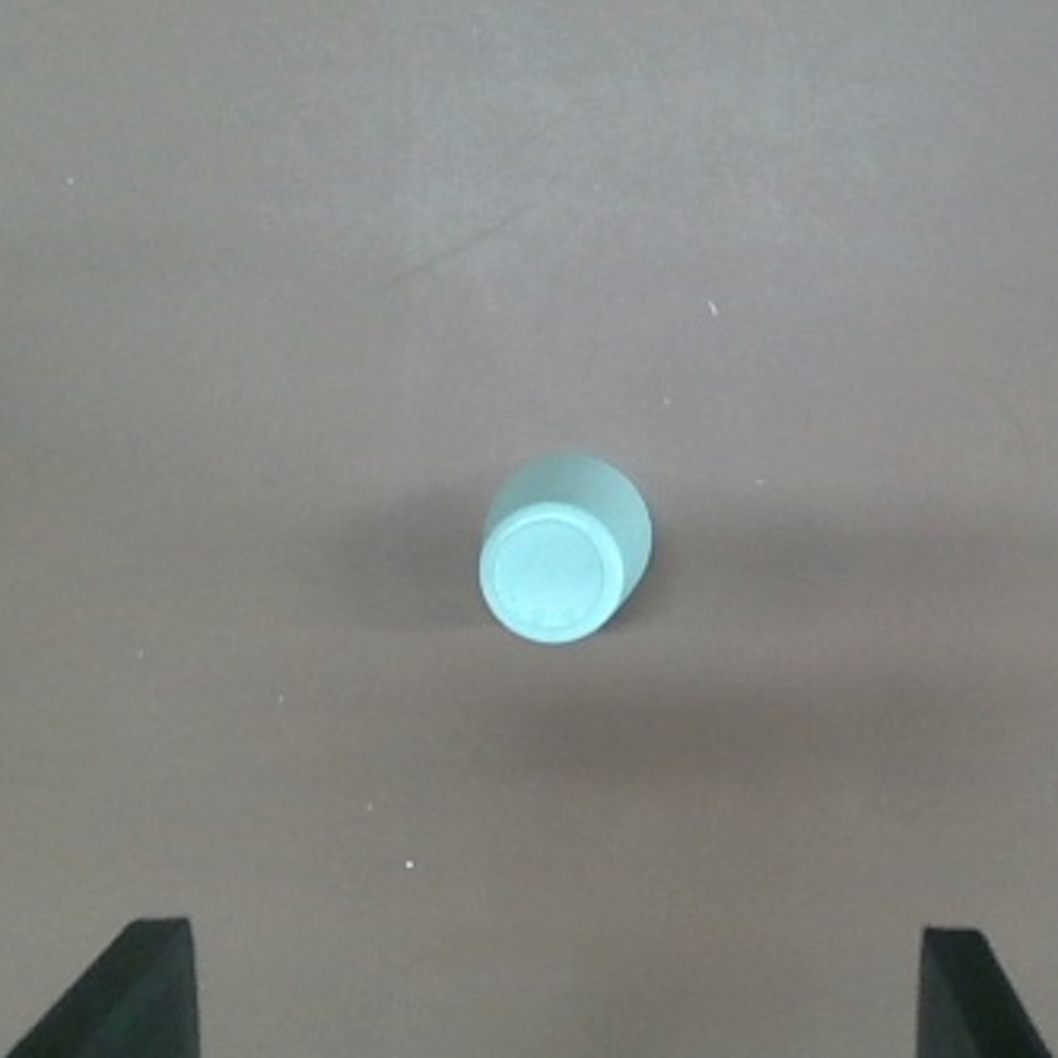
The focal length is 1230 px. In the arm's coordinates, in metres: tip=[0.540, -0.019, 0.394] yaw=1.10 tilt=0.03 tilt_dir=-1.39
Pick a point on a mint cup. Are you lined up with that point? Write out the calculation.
Mint cup: pixel (563, 551)
Going straight down, the gripper lands at: (640, 535)
Error right in the image ≈ -0.028 m
Error up in the image ≈ 0.002 m
Image right, in the arm's axes = (cos(yaw), sin(yaw)) = (cos(1.10), sin(1.10)) = (0.454, 0.891)
Image up, in the arm's axes = (-sin(yaw), cos(yaw)) = (-0.891, 0.454)
Move = error right · image right + error up · image up = -0.028 · (0.454, 0.891) + 0.002 · (-0.891, 0.454) = (-0.014, -0.024) m
Goal = tip + move = (0.540, -0.019) + (-0.014, -0.024) = (0.526, -0.043) m
Length of the move = √((-0.014)² + (-0.024)²) = 0.028 m
Lined up (within 0.02 m)? 0.028 ≥ 0.02, so no
